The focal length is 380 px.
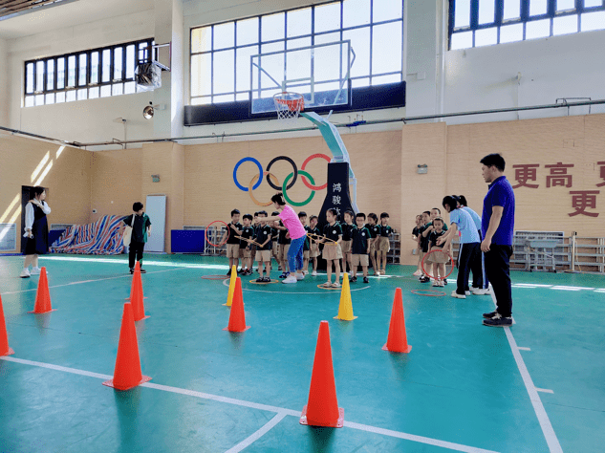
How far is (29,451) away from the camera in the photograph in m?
2.19

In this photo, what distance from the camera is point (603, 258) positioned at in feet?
38.3

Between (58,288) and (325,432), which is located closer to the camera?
(325,432)

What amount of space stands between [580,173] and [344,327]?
11173 mm

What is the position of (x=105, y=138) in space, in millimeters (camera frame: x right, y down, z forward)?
(-9741, -4374, 18859)

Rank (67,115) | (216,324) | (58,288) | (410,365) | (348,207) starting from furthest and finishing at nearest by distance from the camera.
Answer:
(67,115)
(348,207)
(58,288)
(216,324)
(410,365)

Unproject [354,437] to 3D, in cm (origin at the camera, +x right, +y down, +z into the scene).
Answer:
(32, 132, 238)

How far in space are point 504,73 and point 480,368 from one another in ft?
41.5

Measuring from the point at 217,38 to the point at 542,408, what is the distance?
1804cm

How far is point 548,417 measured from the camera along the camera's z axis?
2645mm

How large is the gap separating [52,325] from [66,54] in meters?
20.1

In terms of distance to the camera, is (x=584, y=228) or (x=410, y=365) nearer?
(x=410, y=365)

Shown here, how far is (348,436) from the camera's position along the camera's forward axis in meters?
2.40

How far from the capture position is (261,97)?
1571 centimetres

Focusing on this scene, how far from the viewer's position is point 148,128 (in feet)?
59.0

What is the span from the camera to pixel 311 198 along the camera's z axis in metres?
15.3

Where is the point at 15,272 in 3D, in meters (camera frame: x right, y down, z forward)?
(-7.56, 1.22, 10.05)

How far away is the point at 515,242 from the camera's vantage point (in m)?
12.4

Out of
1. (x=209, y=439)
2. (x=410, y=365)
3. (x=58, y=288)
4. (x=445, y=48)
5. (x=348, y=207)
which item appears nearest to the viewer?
(x=209, y=439)

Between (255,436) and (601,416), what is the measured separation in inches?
93.9

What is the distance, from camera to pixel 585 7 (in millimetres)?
12320

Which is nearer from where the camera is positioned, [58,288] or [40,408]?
[40,408]

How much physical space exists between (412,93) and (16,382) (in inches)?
533
